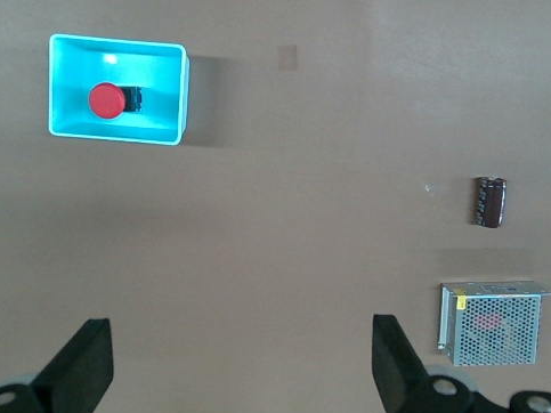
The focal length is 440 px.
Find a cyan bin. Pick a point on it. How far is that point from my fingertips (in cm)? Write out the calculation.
Where the fingertips would meet: pixel (245, 327), depth: about 16.4 cm
Cyan bin: pixel (116, 45), depth: about 49.2 cm
Forward = object depth - fingertip depth = 49.2 - 16.4 = 32.8 cm
Right of the fingertips: about -16.4 cm
Down from the fingertips: about -19.1 cm
Straight-line distance = sqrt(forward^2 + right^2 + down^2) = sqrt(32.8^2 + (-16.4)^2 + (-19.1)^2) = 41.3 cm
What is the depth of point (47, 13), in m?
0.532
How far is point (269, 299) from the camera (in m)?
0.597
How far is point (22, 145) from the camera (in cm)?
55.7
